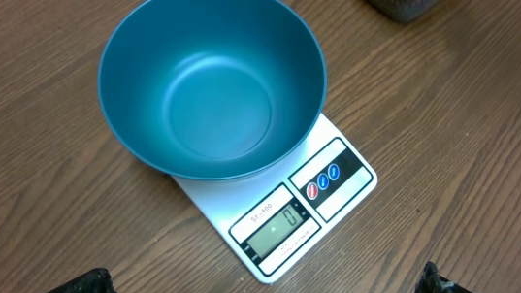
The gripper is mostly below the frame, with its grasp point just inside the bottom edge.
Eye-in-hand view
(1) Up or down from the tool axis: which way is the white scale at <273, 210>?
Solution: Down
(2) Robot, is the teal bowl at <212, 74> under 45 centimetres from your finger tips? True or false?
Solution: True
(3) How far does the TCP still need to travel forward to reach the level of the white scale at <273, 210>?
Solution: 173 millimetres
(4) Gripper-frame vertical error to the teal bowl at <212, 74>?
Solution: Up by 26 millimetres
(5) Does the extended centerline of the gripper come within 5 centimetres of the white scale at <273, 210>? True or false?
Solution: False
